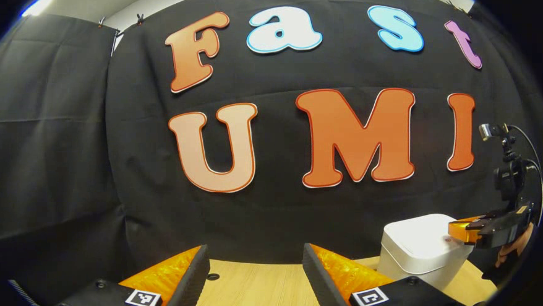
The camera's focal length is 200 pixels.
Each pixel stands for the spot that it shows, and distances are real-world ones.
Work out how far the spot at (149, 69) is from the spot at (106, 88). 13.6 inches.
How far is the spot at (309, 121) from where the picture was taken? 22.3 inches.
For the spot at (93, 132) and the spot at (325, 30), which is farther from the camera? The spot at (93, 132).
